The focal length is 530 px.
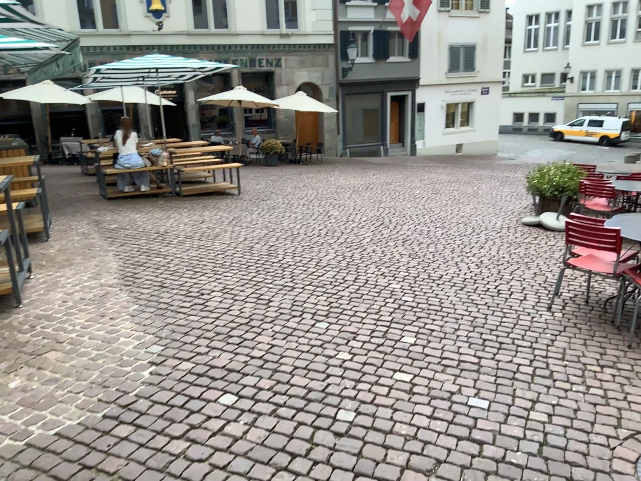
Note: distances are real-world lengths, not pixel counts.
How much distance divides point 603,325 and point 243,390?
2855mm

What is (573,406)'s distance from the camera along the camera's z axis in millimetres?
2875

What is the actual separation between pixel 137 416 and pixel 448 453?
59.5 inches

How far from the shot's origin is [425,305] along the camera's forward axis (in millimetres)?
4457

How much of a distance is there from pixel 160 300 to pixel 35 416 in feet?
5.75

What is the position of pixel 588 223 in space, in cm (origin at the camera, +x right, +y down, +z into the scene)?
(203, -13, 394)

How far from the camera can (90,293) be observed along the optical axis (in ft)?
14.8

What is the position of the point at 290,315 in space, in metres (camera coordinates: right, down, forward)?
(-0.19, 0.59, 4.16)

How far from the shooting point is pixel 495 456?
241 centimetres

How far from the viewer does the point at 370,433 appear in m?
2.56

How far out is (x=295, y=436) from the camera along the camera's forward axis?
8.27 feet

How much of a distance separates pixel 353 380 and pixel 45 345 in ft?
6.62

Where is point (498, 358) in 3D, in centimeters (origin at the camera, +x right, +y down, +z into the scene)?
(119, 76, 346)

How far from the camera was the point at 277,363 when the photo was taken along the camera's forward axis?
10.8 feet

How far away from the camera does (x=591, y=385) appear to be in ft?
10.3

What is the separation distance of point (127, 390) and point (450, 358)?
198cm

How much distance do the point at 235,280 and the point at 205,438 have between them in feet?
8.32

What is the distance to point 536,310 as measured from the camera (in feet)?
14.3
